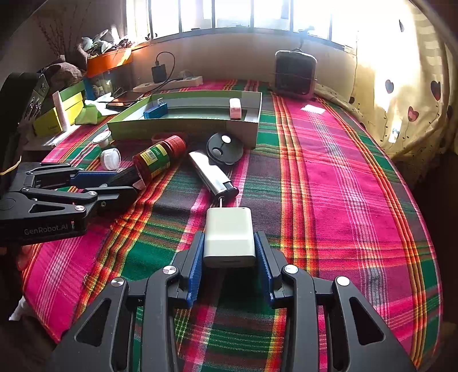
With y growing downward, would a filter keeping objects whose y is smaller than the y of the power strip keep the silver lighter? no
If a fog effect that thickens with distance were added to this image, which of the silver lighter or the power strip would stay more clearly visible? the silver lighter
When handing tools across in bottom-to-top image order, which of the power strip or the silver lighter passes over last? the power strip
If the camera moved only as far as the silver lighter is away, would it still fall short of the power strip? yes
